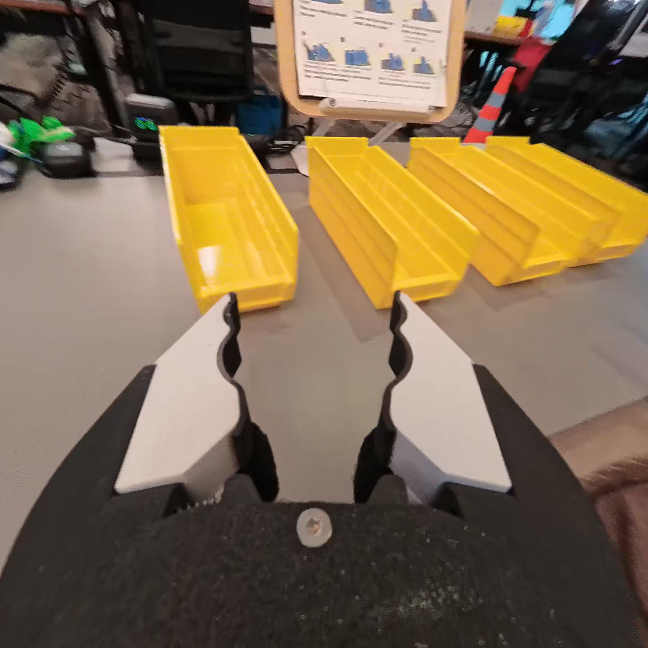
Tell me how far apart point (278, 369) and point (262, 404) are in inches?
1.53

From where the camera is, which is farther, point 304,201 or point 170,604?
point 304,201

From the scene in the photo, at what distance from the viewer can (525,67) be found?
2.21 m

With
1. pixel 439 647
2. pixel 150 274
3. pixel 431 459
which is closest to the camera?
pixel 439 647

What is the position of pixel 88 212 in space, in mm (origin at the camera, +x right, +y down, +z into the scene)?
(-341, -162, 416)

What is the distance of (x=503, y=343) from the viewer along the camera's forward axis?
35.4cm

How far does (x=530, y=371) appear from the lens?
33.1cm

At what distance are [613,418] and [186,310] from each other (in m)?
0.47

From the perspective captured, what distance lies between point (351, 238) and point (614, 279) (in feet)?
1.46

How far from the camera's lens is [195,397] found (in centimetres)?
7.8

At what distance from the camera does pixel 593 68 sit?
2341 millimetres

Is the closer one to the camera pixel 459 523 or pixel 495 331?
pixel 459 523

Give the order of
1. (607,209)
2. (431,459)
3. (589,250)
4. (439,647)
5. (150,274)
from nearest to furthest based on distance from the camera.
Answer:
(439,647) → (431,459) → (150,274) → (607,209) → (589,250)

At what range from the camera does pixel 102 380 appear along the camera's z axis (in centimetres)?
25.7

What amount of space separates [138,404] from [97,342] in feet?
0.88

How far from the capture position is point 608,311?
42.2 centimetres

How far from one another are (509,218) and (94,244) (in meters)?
0.53

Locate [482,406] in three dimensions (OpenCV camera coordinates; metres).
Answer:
(0.042, 0.022, 0.078)

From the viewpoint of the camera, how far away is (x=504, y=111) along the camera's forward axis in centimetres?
254.3

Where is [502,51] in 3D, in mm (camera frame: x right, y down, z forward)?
(1480, -2270, 2467)

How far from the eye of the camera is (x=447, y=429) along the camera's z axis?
72 mm

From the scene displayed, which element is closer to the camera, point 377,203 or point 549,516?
point 549,516

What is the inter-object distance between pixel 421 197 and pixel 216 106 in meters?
2.13
